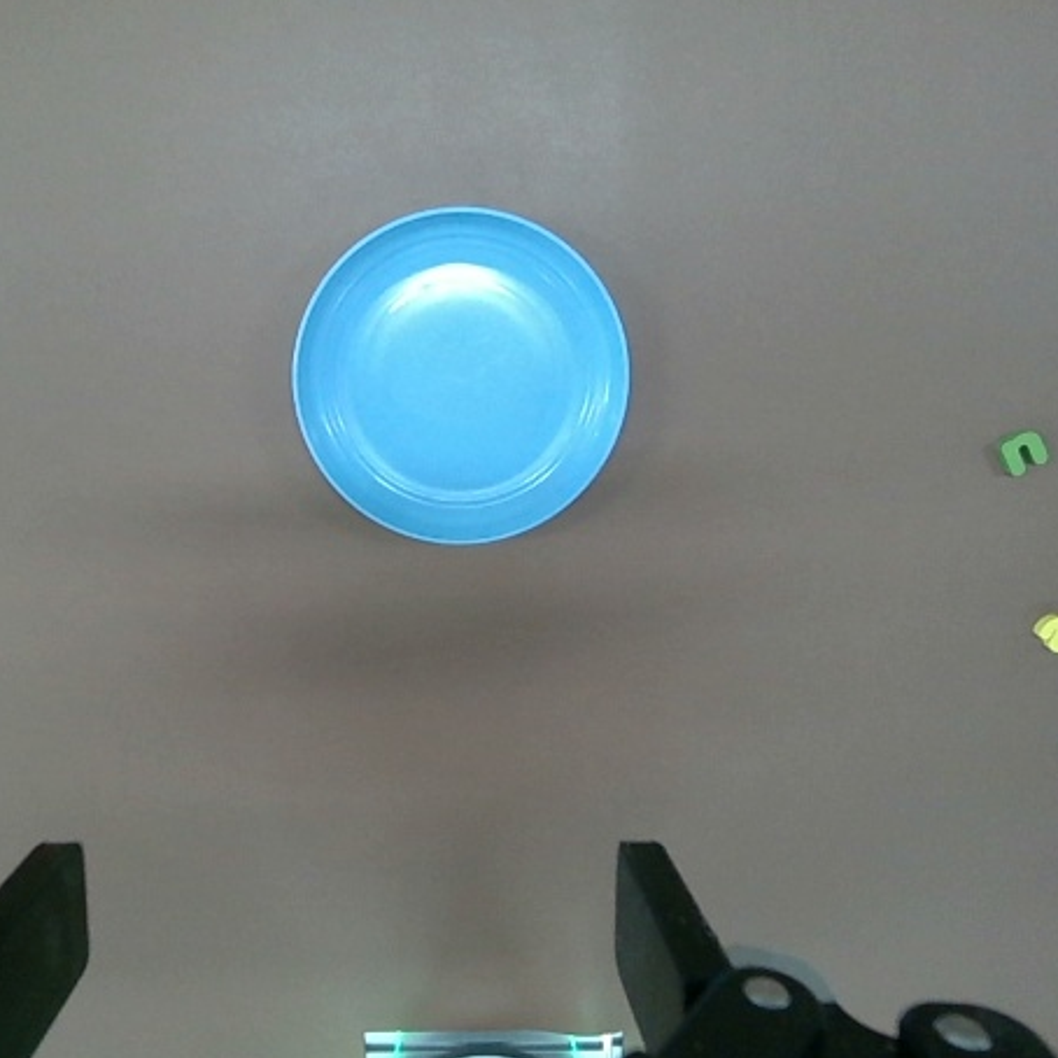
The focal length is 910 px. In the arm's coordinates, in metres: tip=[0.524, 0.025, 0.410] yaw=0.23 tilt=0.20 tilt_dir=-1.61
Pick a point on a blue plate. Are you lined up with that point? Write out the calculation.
Blue plate: pixel (462, 376)
Going straight down, the gripper lands at: (428, 438)
Error right in the image ≈ 0.021 m
Error up in the image ≈ 0.037 m
Image right, in the arm's axes = (cos(yaw), sin(yaw)) = (cos(0.23), sin(0.23)) = (0.974, 0.228)
Image up, in the arm's axes = (-sin(yaw), cos(yaw)) = (-0.228, 0.974)
Move = error right * image right + error up * image up = 0.021 * (0.974, 0.228) + 0.037 * (-0.228, 0.974) = (0.012, 0.041) m
Goal = tip + move = (0.524, 0.025) + (0.012, 0.041) = (0.536, 0.066) m
Distance to move = sqrt(0.012^2 + 0.041^2) = 0.043 m
Lined up (within 0.02 m)? 0.043 >= 0.02, so no
